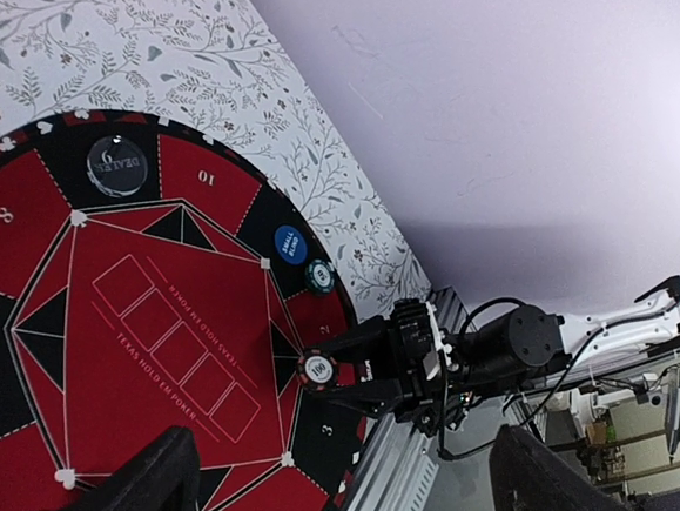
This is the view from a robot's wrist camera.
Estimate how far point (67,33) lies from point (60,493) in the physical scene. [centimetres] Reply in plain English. Straight-line distance, point (60,493) to point (67,33): 42.9 centimetres.
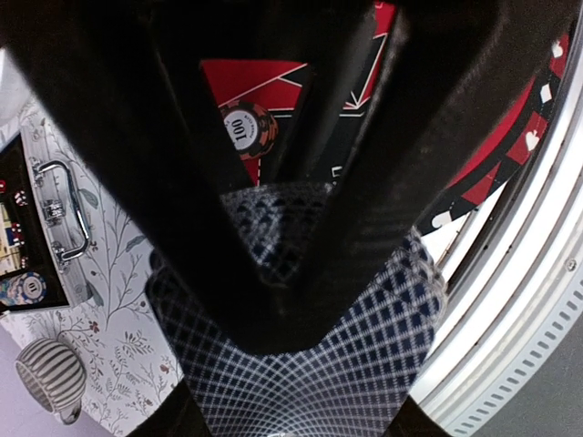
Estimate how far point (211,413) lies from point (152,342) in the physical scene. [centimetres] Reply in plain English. Straight-line distance, point (152,342) to point (211,413): 27.1 centimetres.
